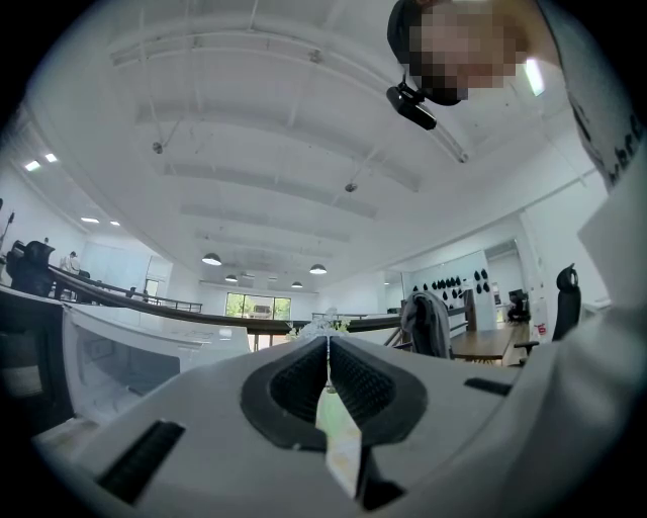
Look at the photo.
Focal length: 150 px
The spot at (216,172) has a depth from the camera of nine feet.
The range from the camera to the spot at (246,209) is twelve feet.
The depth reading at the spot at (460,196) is seven feet.
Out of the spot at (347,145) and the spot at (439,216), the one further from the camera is the spot at (439,216).
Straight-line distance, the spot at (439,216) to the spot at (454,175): three feet.
